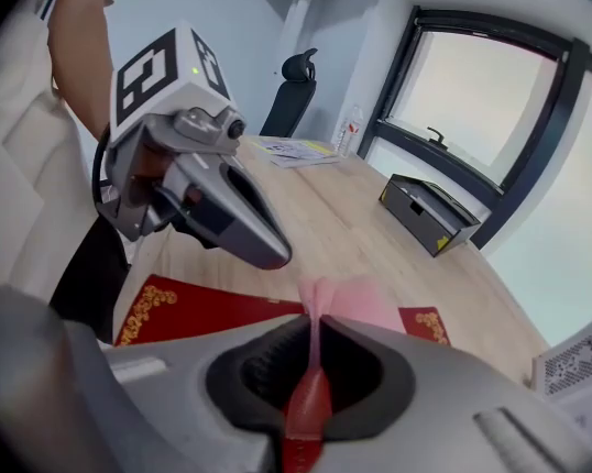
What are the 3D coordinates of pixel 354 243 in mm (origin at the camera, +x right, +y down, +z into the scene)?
(96, 12, 260)

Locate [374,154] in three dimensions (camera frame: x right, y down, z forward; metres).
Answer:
(0.530, -0.568, 0.989)

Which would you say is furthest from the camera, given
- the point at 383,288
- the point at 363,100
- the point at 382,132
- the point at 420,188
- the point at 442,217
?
the point at 382,132

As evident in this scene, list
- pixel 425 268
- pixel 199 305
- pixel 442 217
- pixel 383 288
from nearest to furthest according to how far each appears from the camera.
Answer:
pixel 199 305 < pixel 383 288 < pixel 425 268 < pixel 442 217

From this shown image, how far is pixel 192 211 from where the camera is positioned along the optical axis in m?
0.097

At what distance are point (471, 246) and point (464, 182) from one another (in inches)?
16.94

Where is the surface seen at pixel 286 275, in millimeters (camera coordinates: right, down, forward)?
(-12, 47, 200)

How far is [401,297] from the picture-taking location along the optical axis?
0.643 ft

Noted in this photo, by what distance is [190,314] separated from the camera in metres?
0.106

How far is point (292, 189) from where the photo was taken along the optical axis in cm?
35.0

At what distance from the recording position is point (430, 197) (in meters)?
0.359

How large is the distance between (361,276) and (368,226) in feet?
0.425

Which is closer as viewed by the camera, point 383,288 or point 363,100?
point 383,288

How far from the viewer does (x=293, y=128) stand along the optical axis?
707 millimetres

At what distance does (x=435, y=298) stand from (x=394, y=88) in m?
1.183

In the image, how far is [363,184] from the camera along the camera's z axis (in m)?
0.457

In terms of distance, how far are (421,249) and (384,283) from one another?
0.156 meters

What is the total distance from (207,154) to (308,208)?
0.221m

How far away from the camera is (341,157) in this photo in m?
0.589

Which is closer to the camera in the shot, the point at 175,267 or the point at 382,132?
the point at 175,267

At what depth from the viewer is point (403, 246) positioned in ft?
0.909

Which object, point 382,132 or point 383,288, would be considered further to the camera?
point 382,132

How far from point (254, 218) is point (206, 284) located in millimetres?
113
